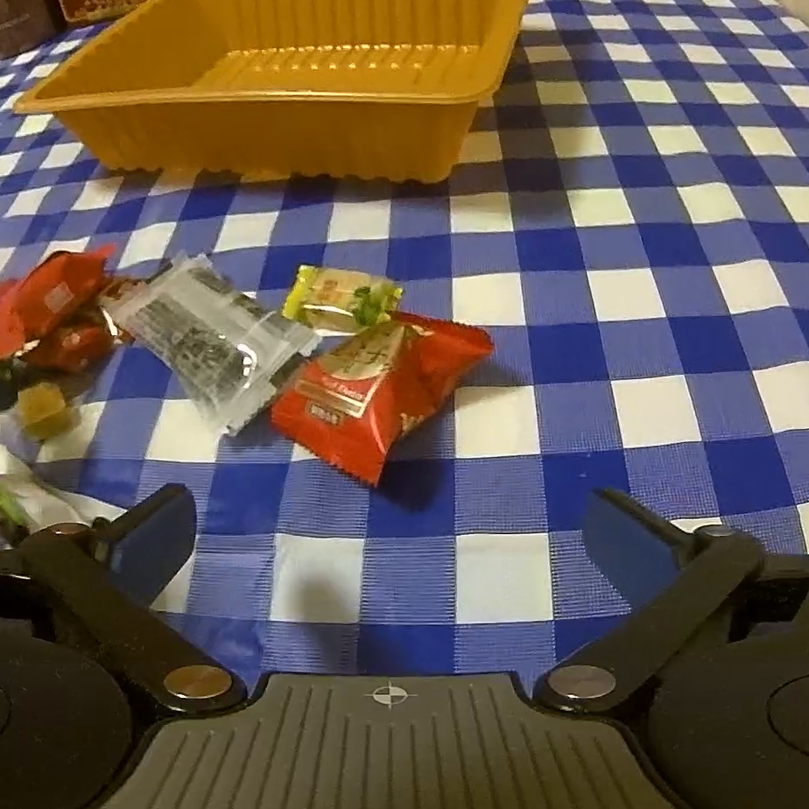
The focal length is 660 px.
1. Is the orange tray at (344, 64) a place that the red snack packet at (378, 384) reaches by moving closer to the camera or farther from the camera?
farther
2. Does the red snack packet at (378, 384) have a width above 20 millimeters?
yes
